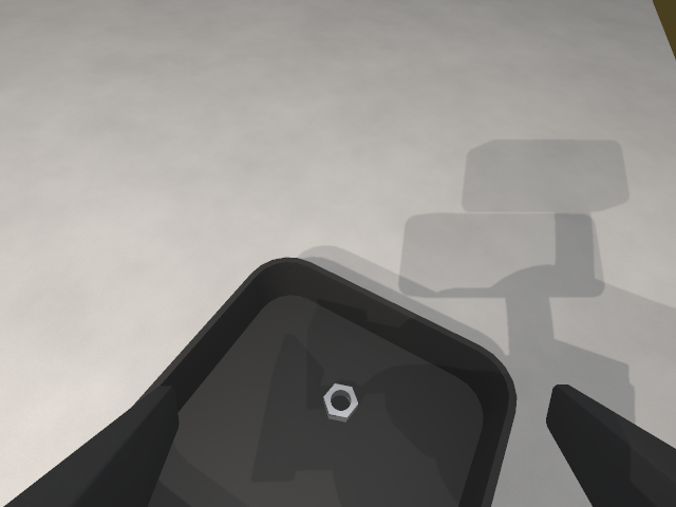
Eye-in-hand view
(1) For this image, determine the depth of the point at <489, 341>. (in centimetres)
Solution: 19.4
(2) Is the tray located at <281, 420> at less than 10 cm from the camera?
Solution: No
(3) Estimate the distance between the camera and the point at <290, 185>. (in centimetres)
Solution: 25.9
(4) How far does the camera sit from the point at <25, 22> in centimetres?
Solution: 39.0
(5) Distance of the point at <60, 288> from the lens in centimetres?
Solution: 20.0
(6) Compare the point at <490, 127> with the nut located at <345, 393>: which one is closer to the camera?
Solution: nut located at <345, 393>
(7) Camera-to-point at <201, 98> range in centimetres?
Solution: 31.9
